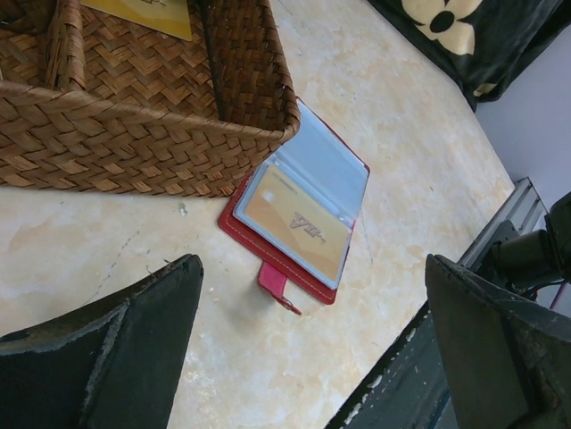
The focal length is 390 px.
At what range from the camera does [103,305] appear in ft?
0.32

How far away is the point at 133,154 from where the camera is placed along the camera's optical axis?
0.18m

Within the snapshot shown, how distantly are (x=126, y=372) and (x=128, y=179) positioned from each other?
5.23 inches

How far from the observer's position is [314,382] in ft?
0.83

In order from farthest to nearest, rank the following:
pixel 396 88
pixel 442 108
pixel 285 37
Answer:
1. pixel 442 108
2. pixel 396 88
3. pixel 285 37

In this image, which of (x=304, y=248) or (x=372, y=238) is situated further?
(x=372, y=238)

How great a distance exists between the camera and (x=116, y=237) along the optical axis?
8.38 inches

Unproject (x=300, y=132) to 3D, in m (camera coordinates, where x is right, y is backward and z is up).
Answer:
(0.013, -0.324, 0.068)

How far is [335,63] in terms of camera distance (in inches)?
16.66

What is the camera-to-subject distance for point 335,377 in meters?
0.27

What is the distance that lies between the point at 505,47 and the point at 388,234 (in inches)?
17.02

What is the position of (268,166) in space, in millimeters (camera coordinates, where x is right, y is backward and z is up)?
(-12, -288, 35)

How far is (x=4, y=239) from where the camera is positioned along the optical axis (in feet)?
0.60

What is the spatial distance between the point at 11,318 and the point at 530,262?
47.1 centimetres

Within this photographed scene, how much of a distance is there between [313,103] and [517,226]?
0.42 meters

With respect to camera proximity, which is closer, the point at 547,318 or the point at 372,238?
the point at 547,318

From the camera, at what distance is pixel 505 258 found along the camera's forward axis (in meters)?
0.45

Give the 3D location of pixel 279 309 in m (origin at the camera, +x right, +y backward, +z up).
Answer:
(-0.003, -0.258, -0.063)

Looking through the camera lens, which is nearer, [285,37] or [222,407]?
[222,407]

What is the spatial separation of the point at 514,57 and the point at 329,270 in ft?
1.82

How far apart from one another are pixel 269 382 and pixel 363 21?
47.0 centimetres

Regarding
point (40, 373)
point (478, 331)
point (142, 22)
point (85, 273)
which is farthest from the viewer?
point (142, 22)

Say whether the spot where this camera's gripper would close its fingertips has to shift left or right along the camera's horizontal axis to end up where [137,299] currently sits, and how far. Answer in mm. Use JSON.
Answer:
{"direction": "left", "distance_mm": 48}

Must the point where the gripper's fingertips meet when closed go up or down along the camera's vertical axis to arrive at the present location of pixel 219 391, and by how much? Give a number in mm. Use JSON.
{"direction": "down", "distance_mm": 78}

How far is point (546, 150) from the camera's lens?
0.67 m

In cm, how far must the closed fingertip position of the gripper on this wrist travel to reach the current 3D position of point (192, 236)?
11.3

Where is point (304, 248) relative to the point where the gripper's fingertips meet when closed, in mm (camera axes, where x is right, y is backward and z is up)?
(4, -130, -5)
